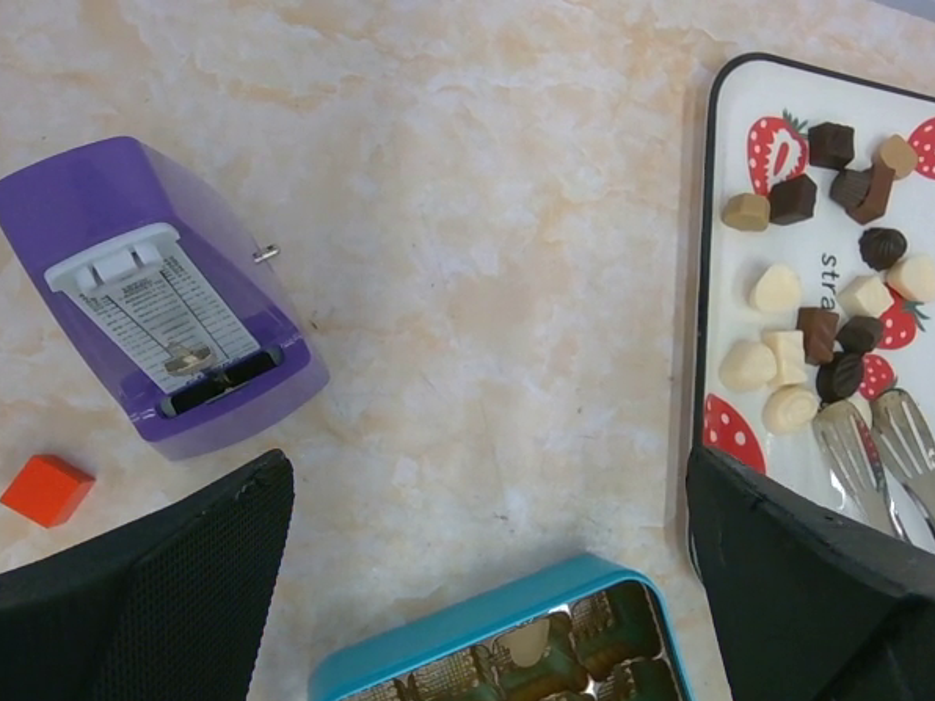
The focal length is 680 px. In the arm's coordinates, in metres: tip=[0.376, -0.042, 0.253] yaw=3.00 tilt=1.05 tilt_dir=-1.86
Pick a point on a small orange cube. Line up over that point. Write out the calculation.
Small orange cube: pixel (46, 486)
Where the gripper would land: (384, 479)
Error right in the image: about -0.158 m
Error up in the image: about -0.005 m
Image right, in the arm's axes = (cos(yaw), sin(yaw)) = (cos(3.00), sin(3.00)) = (-0.990, 0.141)
Image up, in the arm's axes = (-sin(yaw), cos(yaw)) = (-0.141, -0.990)
Move = error right * image right + error up * image up = -0.158 * (-0.990, 0.141) + (-0.005) * (-0.141, -0.990) = (0.157, -0.017) m
New position = tip + move = (0.376, -0.042) + (0.157, -0.017) = (0.533, -0.059) m
Length of the move = sqrt(0.157^2 + (-0.017)^2) = 0.158 m
Already lined up (within 0.02 m)? 0.158 >= 0.02, so no
